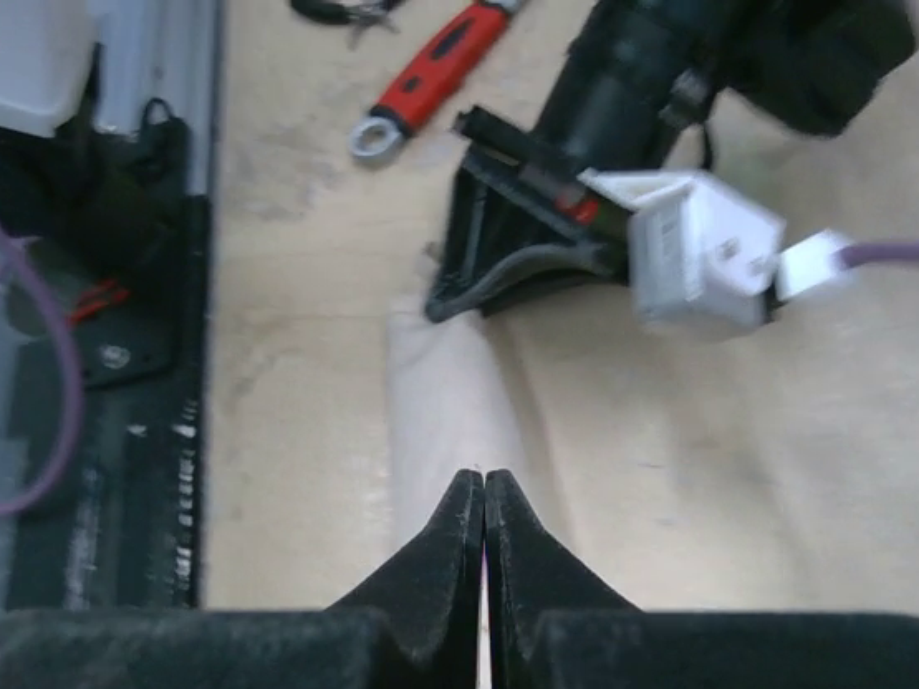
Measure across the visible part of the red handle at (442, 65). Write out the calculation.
Real span ≈ 3.5 cm
Edges: (422, 48), (462, 83)
Span in pixels = √((462 − 422)² + (83 − 48)²) = 53 px
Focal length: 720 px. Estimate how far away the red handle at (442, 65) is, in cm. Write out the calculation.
Depth = focal length × real span ÷ span in pixels = 720 × 3.5 ÷ 53 = 47.5 cm
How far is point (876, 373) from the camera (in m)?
0.319
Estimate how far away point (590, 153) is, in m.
0.281
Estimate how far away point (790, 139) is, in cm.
37.5
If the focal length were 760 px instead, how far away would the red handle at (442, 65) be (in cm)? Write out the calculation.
Depth = focal length × real span ÷ span in pixels = 760 × 3.5 ÷ 53 = 50.2 cm
